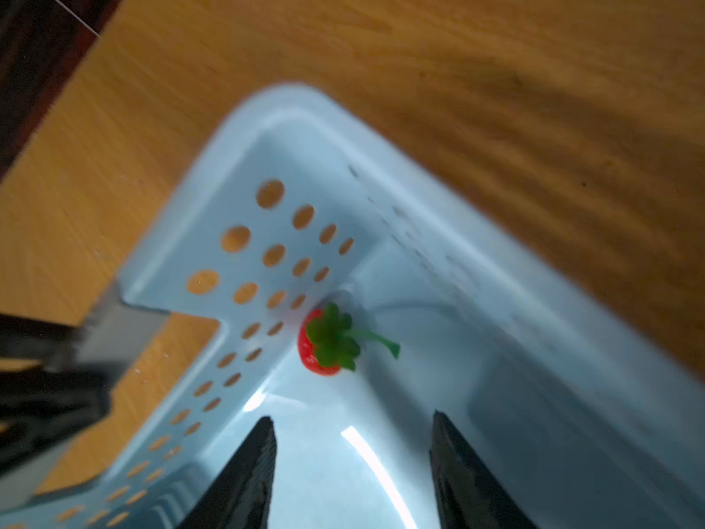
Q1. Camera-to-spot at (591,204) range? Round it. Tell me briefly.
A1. Its depth is about 13 centimeters.

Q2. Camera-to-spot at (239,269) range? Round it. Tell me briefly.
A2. Its depth is about 9 centimeters.

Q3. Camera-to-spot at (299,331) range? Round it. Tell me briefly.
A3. Its depth is about 14 centimeters.

